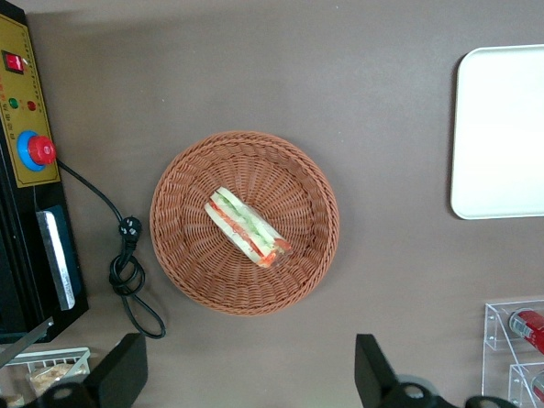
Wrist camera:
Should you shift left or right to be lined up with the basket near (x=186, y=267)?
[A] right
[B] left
[B]
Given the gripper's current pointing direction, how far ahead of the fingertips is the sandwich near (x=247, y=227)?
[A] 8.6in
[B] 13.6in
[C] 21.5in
[B]
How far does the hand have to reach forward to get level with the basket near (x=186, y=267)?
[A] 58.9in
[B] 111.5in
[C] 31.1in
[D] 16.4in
[D]
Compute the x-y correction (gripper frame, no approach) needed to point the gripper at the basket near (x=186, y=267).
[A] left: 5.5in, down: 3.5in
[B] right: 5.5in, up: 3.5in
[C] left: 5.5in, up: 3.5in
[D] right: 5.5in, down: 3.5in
[A]
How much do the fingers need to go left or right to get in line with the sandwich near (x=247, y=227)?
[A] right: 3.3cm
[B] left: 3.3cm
[B]
